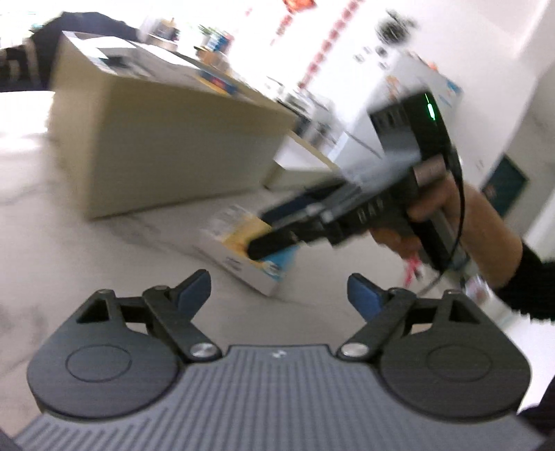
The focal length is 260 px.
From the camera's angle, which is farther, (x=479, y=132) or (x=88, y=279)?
(x=479, y=132)

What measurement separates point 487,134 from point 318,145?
1.565 meters

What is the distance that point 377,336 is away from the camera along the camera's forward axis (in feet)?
0.217

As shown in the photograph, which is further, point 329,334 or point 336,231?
point 329,334

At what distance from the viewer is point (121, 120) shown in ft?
0.457

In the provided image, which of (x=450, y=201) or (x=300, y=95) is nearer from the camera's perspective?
(x=450, y=201)

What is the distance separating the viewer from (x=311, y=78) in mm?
2403

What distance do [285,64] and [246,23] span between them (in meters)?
0.994

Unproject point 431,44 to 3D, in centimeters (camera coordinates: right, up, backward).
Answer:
(133.3, 149.1, -161.0)

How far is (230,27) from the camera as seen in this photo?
2.845 metres

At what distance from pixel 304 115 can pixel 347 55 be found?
82.2 centimetres

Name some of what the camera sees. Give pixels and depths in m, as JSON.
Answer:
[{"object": "medicine box", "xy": [239, 243], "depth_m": 0.210}]

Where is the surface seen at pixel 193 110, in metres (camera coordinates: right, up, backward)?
(-0.068, 0.082, -0.184)

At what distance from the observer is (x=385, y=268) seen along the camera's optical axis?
0.368m

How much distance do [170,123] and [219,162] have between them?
0.283 ft

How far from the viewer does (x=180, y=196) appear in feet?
0.803

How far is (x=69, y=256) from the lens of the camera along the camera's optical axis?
0.439ft

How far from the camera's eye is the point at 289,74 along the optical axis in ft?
8.329
